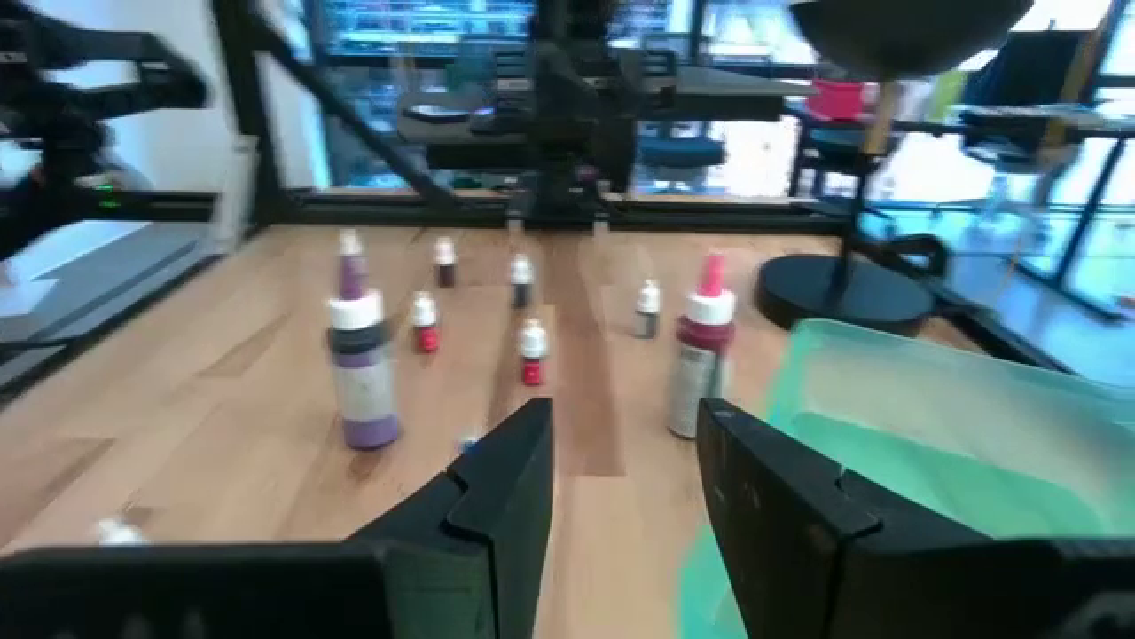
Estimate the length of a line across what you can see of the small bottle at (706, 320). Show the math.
Physical span ≈ 11.5 cm
Opposite edges: (692, 436), (715, 255)
Span in the image = √((715 - 692)² + (436 - 255)²) = 182 px
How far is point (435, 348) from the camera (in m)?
0.455
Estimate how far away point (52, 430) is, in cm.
35.5
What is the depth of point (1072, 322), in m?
2.515
